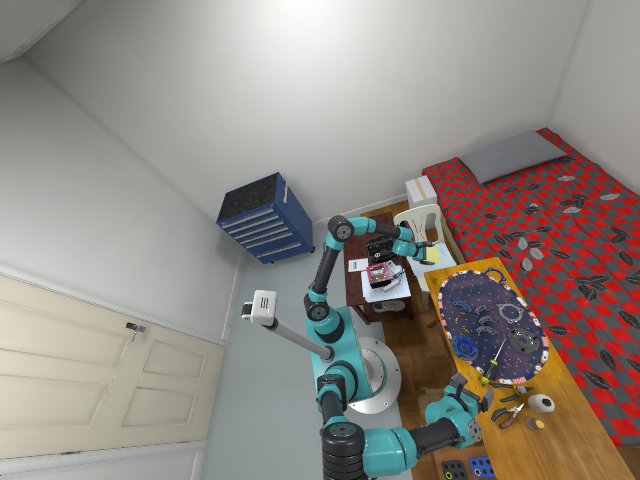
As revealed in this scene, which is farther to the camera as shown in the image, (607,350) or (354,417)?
(354,417)

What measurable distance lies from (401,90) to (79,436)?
3.194 meters

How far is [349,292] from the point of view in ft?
5.732

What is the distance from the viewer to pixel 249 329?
259.1 cm

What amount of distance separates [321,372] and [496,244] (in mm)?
1483

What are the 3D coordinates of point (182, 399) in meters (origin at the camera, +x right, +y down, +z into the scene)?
(-1.188, 1.379, 1.996)

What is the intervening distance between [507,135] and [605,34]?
78.8 cm

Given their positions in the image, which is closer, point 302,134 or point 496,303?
point 496,303

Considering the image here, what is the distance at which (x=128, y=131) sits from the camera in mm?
2030

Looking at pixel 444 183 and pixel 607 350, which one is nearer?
pixel 607 350

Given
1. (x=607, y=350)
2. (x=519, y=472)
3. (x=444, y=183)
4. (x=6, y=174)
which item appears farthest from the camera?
(x=444, y=183)

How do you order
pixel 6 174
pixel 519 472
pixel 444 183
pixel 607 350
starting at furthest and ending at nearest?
pixel 444 183
pixel 6 174
pixel 607 350
pixel 519 472

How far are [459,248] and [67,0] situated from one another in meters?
2.913

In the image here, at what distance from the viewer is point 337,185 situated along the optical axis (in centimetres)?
257.3

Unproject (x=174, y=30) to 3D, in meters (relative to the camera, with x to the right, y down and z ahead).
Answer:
(-0.961, -1.384, 1.526)

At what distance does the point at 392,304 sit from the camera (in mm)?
1991

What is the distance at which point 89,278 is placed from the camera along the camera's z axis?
162.0 centimetres

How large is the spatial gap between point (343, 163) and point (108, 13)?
1.923 meters

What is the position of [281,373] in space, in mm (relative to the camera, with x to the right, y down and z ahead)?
(-362, 1255, 2172)

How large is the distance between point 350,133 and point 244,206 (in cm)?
122.1

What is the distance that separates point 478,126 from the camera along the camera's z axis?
210.3 centimetres

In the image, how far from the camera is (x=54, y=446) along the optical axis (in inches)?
50.42

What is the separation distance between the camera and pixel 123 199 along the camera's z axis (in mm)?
1979
